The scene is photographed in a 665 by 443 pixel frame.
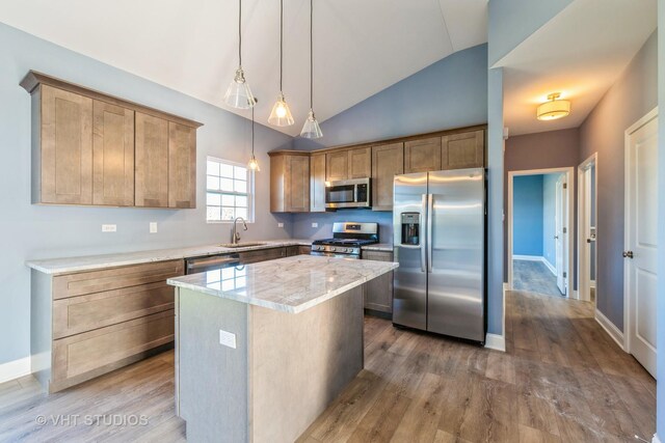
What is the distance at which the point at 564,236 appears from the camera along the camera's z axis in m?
4.88

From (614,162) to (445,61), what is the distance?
2.40 m

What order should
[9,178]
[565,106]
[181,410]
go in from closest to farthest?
[181,410], [9,178], [565,106]

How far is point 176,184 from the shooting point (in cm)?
312

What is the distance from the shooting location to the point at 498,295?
290 centimetres

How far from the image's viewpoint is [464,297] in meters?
3.00

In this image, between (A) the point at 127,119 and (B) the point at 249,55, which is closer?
(A) the point at 127,119

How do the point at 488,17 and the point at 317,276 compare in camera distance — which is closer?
the point at 317,276

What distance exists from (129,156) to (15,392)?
2065 mm

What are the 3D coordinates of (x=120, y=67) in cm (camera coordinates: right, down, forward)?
(-217, -157, 289)

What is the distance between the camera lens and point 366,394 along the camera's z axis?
6.95 feet

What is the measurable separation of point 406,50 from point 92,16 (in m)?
3.38

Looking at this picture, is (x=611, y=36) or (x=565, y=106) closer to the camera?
(x=611, y=36)

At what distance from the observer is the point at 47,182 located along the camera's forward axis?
2.26 metres

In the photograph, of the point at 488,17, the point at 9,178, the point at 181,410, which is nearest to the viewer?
the point at 181,410

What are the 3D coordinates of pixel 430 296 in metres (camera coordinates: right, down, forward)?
(1.11, 0.84, 3.19)

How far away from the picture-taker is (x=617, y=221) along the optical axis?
120 inches

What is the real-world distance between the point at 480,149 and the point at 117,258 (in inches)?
156

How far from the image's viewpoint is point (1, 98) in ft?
7.43

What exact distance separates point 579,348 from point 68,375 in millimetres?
4627

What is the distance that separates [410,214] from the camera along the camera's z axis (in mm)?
3355

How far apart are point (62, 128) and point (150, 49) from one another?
1148mm

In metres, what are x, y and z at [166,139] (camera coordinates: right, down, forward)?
(-1.77, -0.88, 3.02)
